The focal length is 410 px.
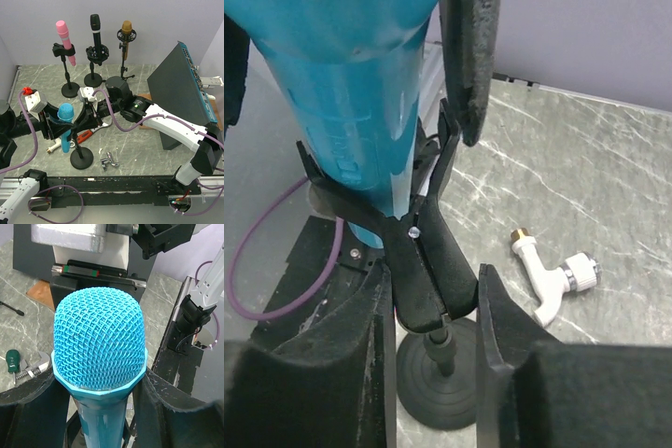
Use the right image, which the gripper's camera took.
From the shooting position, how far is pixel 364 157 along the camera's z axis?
110mm

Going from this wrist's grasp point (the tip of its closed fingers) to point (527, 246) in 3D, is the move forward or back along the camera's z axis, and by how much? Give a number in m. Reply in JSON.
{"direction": "forward", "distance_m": 0.297}

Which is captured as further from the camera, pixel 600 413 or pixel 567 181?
pixel 567 181

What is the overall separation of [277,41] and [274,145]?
54.2cm

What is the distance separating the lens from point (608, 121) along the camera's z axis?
560 millimetres

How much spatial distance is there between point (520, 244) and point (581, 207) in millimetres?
106

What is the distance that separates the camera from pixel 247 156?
55.6 cm

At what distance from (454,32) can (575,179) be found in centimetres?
47.2

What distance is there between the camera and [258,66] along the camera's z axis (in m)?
0.64

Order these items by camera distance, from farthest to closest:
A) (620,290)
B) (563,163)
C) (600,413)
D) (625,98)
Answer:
1. (625,98)
2. (563,163)
3. (620,290)
4. (600,413)

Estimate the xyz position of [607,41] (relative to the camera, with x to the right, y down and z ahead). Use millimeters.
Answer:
(218, -249, 544)

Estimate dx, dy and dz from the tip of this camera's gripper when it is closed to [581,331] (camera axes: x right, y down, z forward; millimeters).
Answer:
(143, 95, 275)

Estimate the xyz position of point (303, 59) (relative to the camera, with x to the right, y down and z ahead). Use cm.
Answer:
(-2.6, -2.9, 7.3)

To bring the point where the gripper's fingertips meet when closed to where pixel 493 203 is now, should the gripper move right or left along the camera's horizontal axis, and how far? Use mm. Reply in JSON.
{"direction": "right", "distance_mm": 59}

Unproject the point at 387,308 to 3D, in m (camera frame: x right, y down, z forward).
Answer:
(-0.016, 0.022, 0.106)

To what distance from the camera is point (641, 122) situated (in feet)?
1.82

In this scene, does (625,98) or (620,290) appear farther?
(625,98)

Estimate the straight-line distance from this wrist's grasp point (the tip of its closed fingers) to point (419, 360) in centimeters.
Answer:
28.7

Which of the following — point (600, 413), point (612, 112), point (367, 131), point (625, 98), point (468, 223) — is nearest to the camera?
point (600, 413)

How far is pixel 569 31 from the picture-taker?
1.806 ft

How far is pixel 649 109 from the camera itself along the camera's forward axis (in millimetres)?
571

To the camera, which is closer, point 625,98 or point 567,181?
point 567,181

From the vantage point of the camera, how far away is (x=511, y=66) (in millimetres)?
632

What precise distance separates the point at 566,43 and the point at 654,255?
12.61 inches

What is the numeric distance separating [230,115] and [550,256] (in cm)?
42.2

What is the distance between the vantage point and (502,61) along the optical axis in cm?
63.2

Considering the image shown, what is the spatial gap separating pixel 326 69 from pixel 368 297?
0.06 meters
